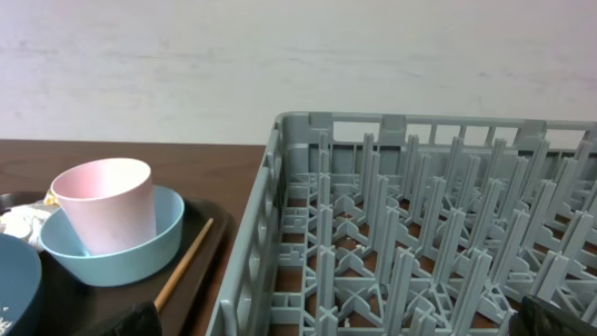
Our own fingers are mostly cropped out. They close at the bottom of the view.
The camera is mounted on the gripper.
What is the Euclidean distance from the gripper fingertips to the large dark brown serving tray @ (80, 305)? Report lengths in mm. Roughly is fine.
291 mm.
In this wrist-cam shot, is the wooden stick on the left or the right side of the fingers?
Left.
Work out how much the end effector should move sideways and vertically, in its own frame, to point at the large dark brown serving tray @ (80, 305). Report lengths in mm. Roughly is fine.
207 mm left and 132 mm down.
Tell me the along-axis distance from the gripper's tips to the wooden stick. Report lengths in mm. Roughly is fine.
197 mm.
